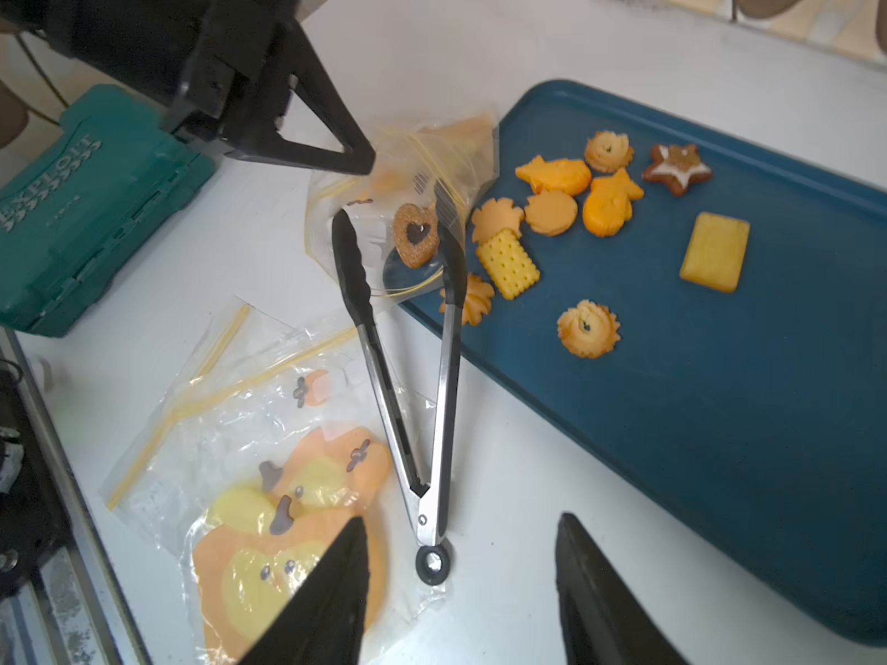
Question: To shove the blue tray at x=781, y=405 toward the middle of the image, which side of it do you press on, right or left? Return JSON.
Answer: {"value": "right"}

Question: A person stands in front of the camera, facing it. Which of their hands, left or right, is nearer to the blue tray at x=781, y=405? Return JSON.
Answer: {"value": "left"}

